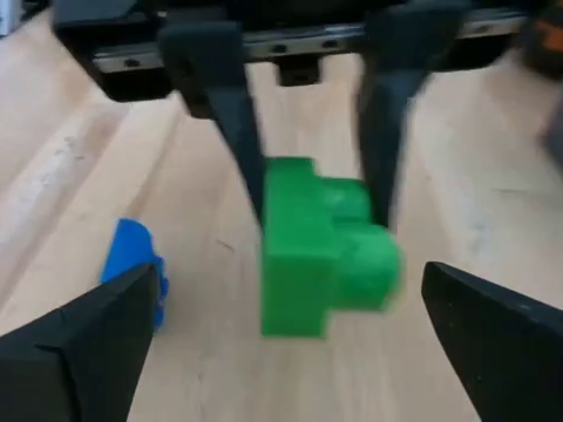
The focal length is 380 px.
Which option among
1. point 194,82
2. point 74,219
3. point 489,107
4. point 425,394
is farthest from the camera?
point 489,107

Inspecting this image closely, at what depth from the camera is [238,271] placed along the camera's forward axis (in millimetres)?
199

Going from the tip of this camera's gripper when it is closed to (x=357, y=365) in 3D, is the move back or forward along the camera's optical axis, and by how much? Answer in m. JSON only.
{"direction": "forward", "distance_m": 0.058}

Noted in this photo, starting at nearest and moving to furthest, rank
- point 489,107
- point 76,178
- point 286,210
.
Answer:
point 286,210
point 76,178
point 489,107

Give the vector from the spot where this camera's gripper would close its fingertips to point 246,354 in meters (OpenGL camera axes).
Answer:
(-0.019, -0.044, -0.057)

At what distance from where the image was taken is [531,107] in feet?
1.159

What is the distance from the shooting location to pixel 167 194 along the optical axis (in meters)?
0.237

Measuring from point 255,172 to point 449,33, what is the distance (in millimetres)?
83

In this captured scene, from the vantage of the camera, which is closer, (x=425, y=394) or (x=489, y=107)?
(x=425, y=394)

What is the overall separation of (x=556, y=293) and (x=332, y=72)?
26.6 cm

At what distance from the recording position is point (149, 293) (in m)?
0.094

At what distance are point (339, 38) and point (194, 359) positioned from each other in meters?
0.144

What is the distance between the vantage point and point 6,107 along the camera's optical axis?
0.970ft

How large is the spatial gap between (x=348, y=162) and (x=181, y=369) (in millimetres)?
181

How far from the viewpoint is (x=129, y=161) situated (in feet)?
0.849

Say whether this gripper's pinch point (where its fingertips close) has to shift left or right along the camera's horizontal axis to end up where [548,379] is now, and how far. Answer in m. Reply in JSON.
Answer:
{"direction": "right", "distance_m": 0.044}

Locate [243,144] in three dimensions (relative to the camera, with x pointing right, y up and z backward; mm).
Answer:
(-13, 23, -131)

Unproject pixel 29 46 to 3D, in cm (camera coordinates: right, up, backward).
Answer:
(-26.1, 17.1, -37.8)

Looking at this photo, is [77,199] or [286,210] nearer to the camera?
[286,210]

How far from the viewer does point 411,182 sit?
0.871 feet

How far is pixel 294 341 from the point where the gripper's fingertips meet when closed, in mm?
74

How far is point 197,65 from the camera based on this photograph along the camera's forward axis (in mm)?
130

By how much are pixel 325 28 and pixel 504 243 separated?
167 mm

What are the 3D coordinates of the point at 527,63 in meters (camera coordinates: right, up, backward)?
(0.255, 0.153, -0.411)

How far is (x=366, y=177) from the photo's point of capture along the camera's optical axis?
0.438 feet

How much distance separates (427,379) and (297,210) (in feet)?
0.357

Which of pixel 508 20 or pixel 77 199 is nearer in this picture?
pixel 508 20
